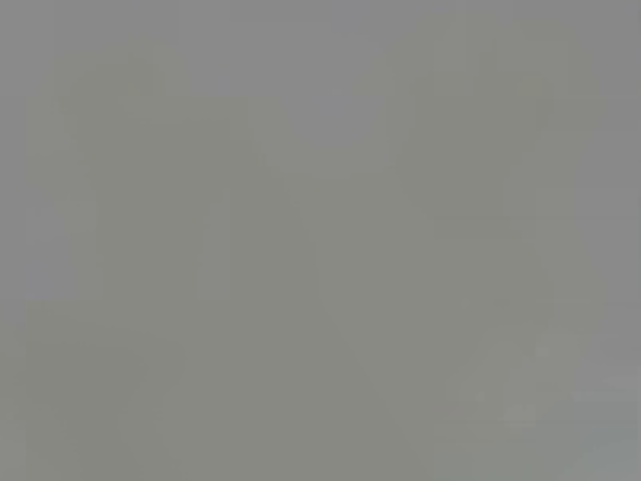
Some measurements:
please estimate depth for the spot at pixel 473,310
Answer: It's about 69.4 centimetres away.
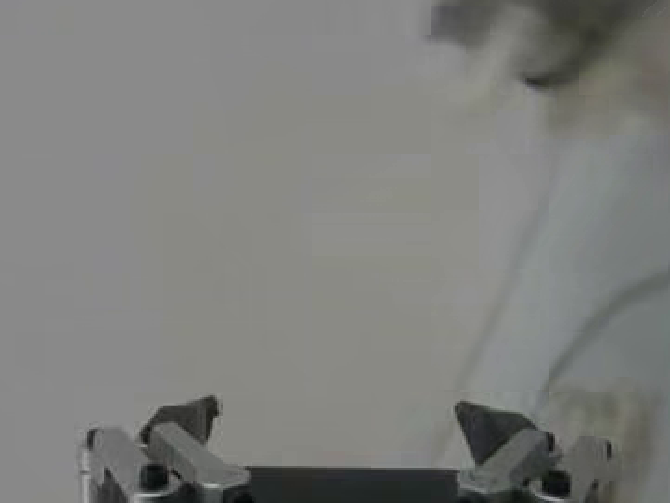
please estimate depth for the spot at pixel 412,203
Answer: It's about 68.3 centimetres away.
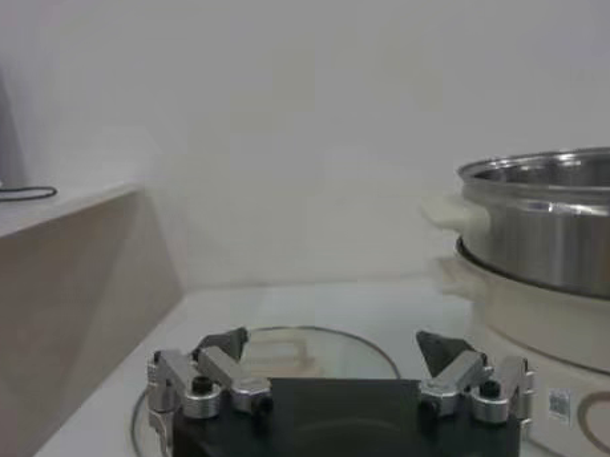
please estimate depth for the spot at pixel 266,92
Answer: It's about 70.4 centimetres away.
